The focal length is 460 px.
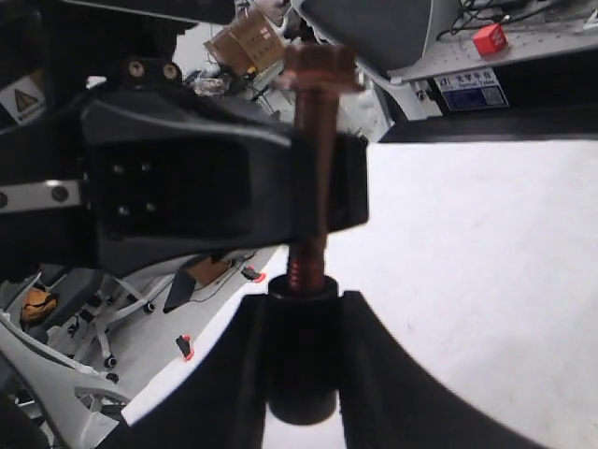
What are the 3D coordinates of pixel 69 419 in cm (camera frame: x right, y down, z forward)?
(-47.0, 43.5, 93.5)

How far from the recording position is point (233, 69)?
2205 millimetres

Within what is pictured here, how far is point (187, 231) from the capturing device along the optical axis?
116 mm

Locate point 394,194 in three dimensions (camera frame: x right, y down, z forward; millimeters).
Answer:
(133, -15, 649)

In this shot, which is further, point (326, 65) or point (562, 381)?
point (562, 381)

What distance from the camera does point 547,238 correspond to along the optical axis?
439 millimetres

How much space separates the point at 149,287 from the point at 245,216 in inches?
117.01

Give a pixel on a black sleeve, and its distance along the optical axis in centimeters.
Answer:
[301, 360], 10.3 centimeters

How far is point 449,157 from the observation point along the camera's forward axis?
2.082ft

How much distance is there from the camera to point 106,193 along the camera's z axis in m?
0.122

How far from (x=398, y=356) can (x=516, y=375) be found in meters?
0.328

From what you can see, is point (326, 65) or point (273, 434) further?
point (273, 434)

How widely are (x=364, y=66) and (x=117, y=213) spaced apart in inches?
49.15

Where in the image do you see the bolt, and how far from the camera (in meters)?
[319, 140], 0.100 meters

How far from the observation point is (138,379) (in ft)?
7.184

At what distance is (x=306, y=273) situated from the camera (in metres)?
0.105

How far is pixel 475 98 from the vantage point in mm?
728

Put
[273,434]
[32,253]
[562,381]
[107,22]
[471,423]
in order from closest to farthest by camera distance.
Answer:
[471,423] → [32,253] → [107,22] → [562,381] → [273,434]

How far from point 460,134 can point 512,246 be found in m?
0.262
